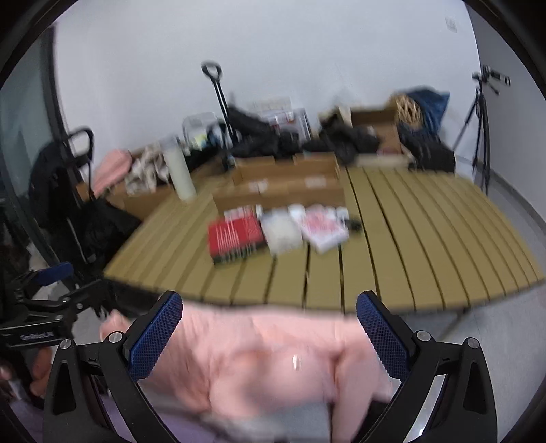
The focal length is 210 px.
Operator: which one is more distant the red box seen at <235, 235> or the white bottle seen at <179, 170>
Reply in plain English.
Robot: Of the two, the red box seen at <235, 235> and the white bottle seen at <179, 170>, the farther is the white bottle.
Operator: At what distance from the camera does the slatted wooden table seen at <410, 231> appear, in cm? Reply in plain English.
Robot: The slatted wooden table seen at <410, 231> is at a depth of 36.9 centimetres.
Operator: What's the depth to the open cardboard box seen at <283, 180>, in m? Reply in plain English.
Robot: The distance between the lens and the open cardboard box seen at <283, 180> is 0.631 metres.
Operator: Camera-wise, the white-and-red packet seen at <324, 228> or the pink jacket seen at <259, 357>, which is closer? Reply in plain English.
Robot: From the camera's viewpoint, the closer of the white-and-red packet seen at <324, 228> and the pink jacket seen at <259, 357> is the pink jacket.
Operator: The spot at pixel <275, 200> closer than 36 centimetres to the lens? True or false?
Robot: false
